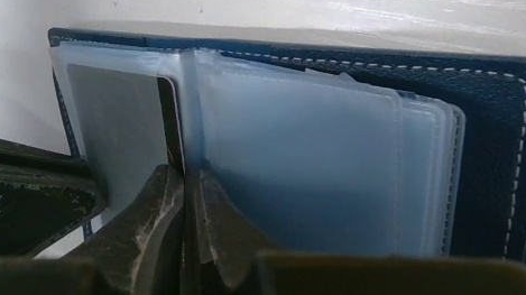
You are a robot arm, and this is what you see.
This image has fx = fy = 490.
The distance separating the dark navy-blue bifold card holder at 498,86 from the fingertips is 9 centimeters.
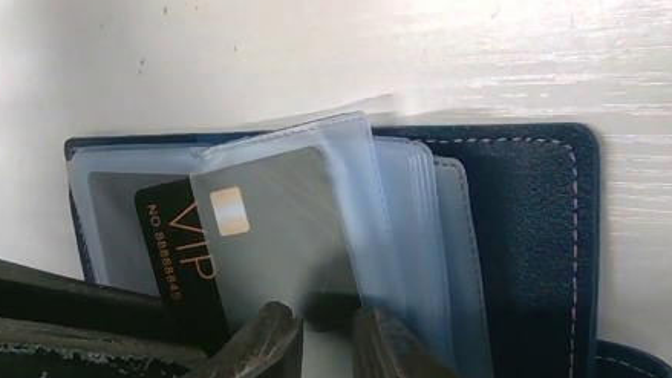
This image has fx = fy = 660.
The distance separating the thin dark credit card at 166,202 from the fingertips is 5 centimeters.
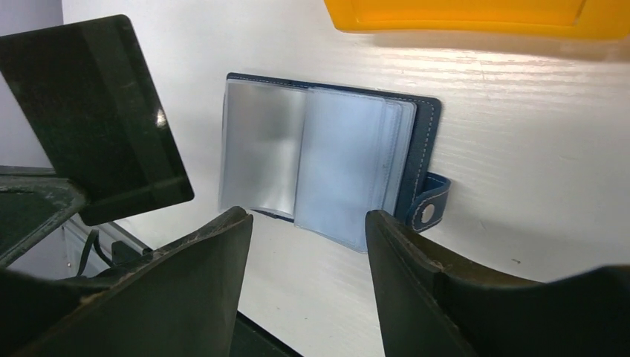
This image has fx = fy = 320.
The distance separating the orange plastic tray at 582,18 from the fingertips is 13 centimeters.
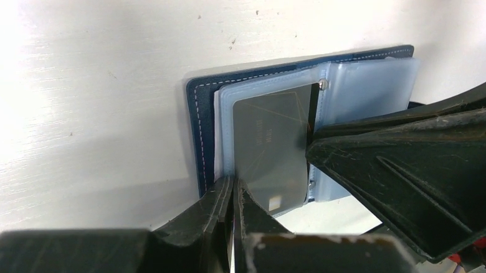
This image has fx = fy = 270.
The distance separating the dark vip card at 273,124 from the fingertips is 4 centimeters.
